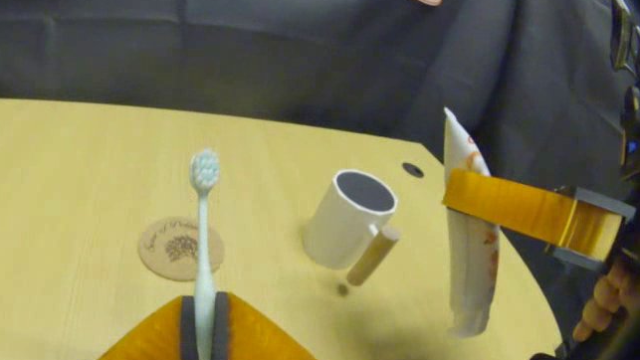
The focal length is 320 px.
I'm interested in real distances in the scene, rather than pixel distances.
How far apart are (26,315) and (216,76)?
73.7 centimetres

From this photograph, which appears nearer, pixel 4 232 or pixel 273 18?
pixel 4 232

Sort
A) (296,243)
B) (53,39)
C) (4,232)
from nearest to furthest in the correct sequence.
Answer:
1. (4,232)
2. (296,243)
3. (53,39)

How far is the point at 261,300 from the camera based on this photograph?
31.9 centimetres

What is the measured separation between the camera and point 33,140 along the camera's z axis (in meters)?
0.38

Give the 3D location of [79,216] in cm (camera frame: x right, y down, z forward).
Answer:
(-28.4, 5.5, 30.1)

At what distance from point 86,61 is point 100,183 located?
1.684 ft

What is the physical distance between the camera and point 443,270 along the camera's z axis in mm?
480

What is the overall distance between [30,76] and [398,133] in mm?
1144

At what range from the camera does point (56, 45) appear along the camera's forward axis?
1.755 feet

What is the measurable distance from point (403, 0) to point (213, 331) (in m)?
0.94

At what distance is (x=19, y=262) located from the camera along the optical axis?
21.0 cm

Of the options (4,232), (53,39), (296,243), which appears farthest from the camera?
(53,39)

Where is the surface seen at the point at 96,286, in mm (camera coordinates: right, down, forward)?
(-210, 127, 241)

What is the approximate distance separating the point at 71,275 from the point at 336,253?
12.04 inches

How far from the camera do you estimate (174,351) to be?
0.08 metres

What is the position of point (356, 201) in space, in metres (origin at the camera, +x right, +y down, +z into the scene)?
(0.048, 0.031, 0.409)

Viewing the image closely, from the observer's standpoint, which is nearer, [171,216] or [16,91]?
[171,216]

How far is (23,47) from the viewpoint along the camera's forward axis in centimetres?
49.2

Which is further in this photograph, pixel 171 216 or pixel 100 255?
pixel 171 216

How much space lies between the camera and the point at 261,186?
50.7 centimetres

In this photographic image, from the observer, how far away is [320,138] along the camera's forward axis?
759mm

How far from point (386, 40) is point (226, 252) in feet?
2.50
